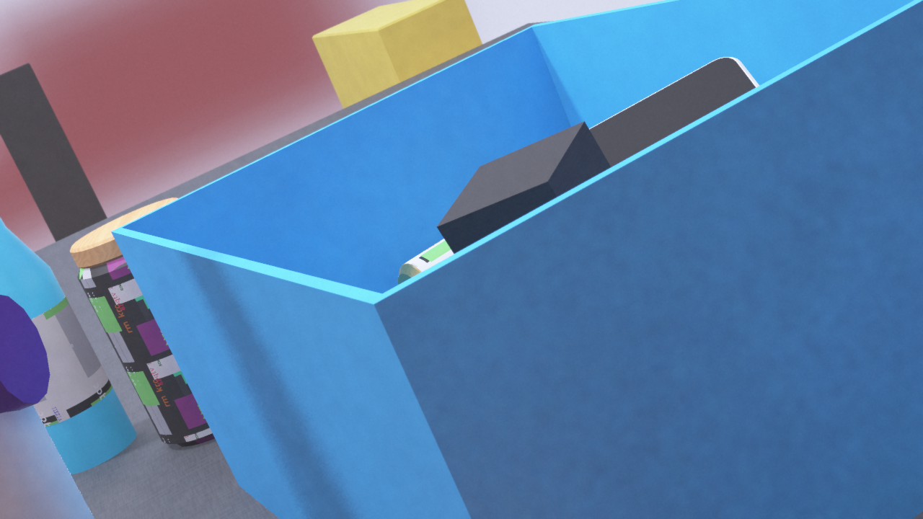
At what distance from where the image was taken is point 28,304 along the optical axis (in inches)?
35.60

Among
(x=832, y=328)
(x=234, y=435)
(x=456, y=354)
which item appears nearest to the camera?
(x=456, y=354)

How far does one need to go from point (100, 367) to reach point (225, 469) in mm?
179

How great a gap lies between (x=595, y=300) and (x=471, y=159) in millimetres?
424

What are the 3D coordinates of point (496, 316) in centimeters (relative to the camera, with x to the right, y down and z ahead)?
(1.1, 1.7, 39.8)

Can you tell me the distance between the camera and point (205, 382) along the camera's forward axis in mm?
709

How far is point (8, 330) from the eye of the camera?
628 mm

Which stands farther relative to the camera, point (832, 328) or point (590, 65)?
point (590, 65)

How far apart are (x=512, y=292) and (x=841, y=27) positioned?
11.01 inches

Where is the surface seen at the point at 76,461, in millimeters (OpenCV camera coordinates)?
(-273, 144, 932)

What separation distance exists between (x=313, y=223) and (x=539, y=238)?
0.400 metres

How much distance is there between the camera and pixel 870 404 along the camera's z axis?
0.466 meters

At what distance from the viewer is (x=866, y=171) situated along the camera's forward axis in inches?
17.99

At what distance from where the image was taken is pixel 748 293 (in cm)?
43.9

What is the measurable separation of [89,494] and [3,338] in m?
0.287

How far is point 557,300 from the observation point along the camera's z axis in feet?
1.335

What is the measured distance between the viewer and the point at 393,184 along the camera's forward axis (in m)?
0.807

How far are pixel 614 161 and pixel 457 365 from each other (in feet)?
0.699

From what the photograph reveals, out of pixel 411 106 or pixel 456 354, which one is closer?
pixel 456 354

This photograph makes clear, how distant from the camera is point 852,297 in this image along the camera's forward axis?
1.504 ft

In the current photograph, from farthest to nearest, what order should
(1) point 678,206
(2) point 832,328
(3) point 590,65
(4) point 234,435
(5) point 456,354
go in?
(3) point 590,65, (4) point 234,435, (2) point 832,328, (1) point 678,206, (5) point 456,354

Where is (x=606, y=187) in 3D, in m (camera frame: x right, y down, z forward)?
(0.046, -0.023, 0.412)
